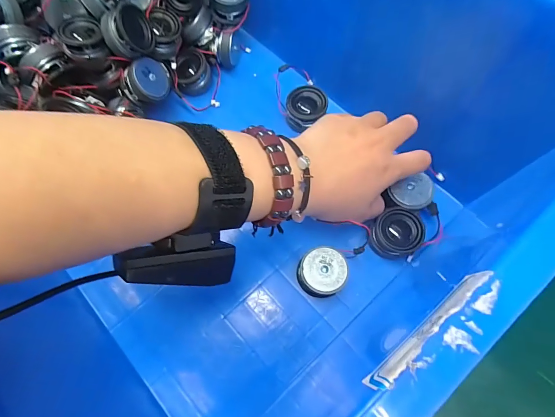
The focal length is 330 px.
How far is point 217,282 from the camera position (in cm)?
21.1

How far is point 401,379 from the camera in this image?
11.4 cm

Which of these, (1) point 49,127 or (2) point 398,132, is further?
(2) point 398,132

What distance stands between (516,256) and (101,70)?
13.15 inches

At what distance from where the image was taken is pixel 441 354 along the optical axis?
4.63 inches

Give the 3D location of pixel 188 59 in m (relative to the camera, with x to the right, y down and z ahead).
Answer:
(-0.094, -0.155, 0.347)

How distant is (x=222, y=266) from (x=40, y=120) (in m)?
0.13

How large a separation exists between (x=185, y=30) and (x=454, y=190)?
297 millimetres

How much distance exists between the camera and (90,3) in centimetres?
28.3

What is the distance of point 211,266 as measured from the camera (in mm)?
204

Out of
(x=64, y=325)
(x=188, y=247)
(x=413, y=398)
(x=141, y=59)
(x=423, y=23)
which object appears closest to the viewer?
(x=413, y=398)

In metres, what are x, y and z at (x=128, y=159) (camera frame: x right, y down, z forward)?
(-0.066, -0.021, 0.140)

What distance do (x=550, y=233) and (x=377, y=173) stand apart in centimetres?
12.0

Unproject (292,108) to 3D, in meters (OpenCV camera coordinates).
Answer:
(0.013, -0.099, 0.338)

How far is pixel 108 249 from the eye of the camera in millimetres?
142

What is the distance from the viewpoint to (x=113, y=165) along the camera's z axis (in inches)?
5.31

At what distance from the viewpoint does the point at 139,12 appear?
29.0cm

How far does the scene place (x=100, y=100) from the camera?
0.976 ft

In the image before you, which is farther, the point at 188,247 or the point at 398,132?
the point at 398,132

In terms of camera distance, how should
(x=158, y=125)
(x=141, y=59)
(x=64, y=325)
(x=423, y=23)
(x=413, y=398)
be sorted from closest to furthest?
1. (x=413, y=398)
2. (x=158, y=125)
3. (x=64, y=325)
4. (x=423, y=23)
5. (x=141, y=59)

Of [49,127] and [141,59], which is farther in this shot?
[141,59]

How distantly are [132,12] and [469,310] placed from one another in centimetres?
32.4

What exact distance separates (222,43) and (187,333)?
28.6cm
